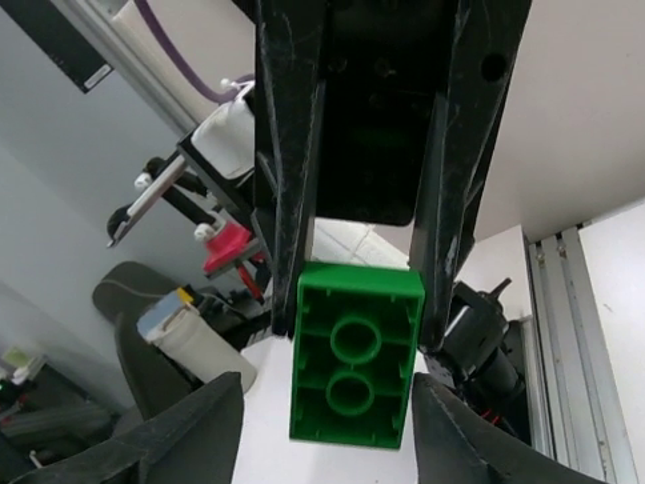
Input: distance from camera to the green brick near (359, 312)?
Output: Its depth is about 13.5 centimeters.
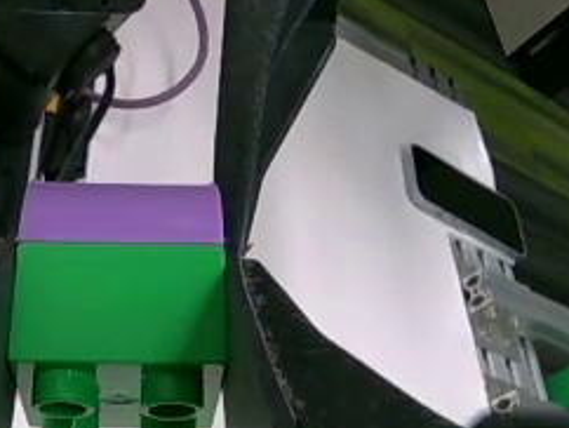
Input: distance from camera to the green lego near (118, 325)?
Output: Its depth is about 13.5 centimeters.
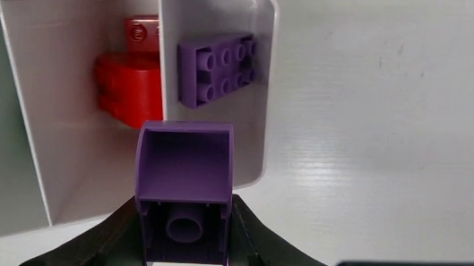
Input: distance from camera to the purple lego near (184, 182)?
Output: Its depth is about 11.6 centimeters.
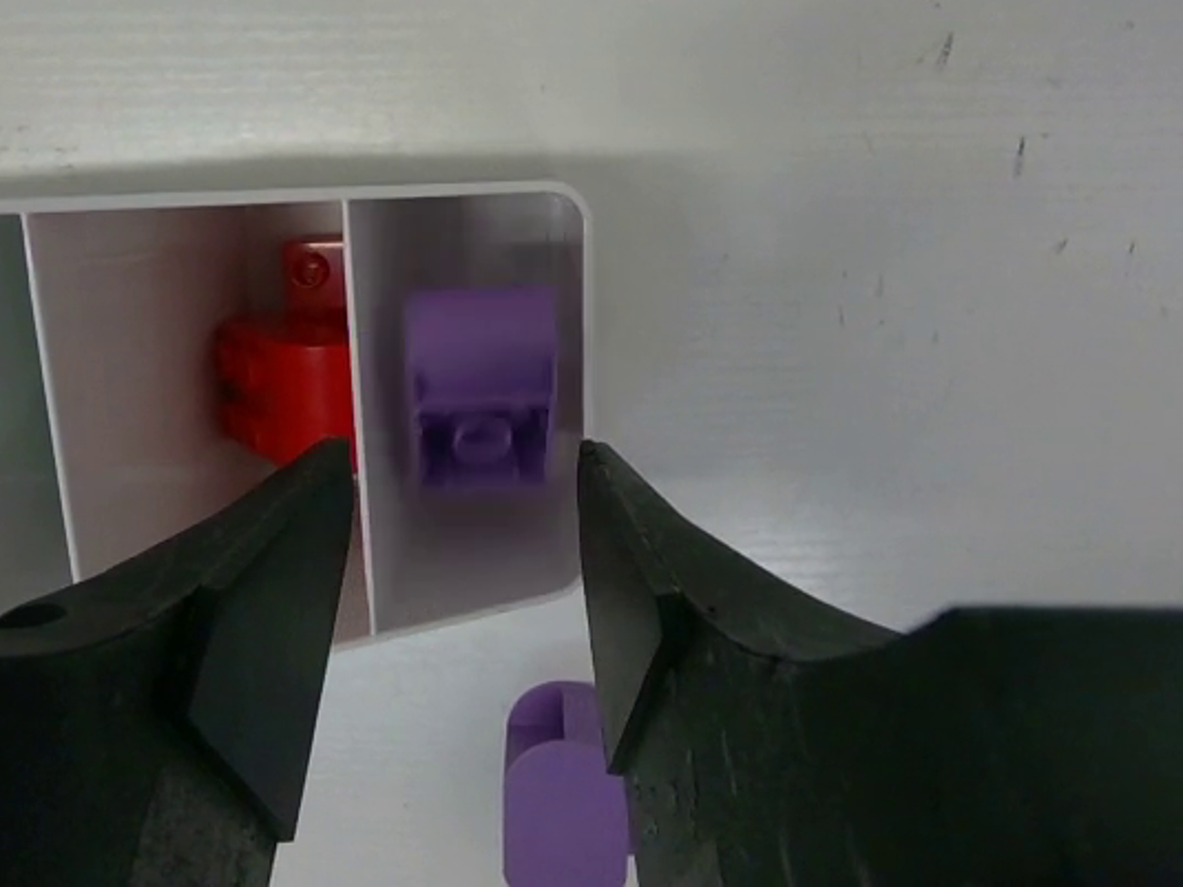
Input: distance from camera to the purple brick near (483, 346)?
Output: Its depth is about 19.4 centimeters.
